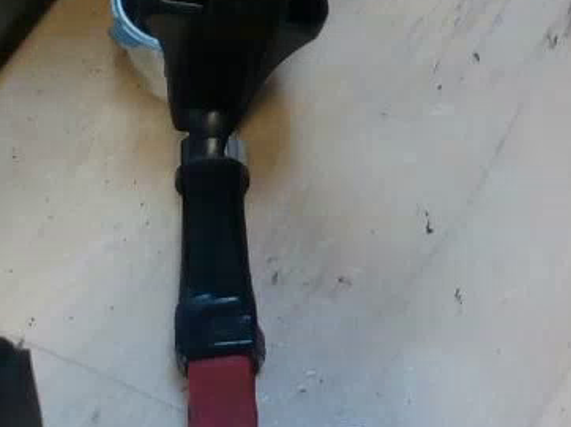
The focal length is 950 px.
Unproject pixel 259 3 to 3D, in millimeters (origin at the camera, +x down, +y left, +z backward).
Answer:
(-57, 7, -260)

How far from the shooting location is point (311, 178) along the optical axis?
0.35 m

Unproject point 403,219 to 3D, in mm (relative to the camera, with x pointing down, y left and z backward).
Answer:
(2, -42, -340)

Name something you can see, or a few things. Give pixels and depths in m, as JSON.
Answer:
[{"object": "pale wooden table", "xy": [513, 103], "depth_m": 0.363}]

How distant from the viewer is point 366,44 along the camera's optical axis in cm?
37.6

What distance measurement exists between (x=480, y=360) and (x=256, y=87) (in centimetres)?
11.6

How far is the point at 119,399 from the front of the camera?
311 millimetres

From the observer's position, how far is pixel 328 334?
0.32 meters

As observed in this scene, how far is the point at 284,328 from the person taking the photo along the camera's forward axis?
321 mm

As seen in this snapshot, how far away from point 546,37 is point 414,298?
127mm

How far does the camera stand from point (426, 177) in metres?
0.35

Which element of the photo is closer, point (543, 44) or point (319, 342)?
point (319, 342)

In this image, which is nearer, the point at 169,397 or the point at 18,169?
the point at 169,397

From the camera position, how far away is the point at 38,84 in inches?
14.50

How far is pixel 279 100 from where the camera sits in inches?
14.35

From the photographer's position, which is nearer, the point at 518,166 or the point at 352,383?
the point at 352,383

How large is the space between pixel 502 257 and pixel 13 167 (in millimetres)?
179

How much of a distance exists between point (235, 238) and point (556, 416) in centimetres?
11.8
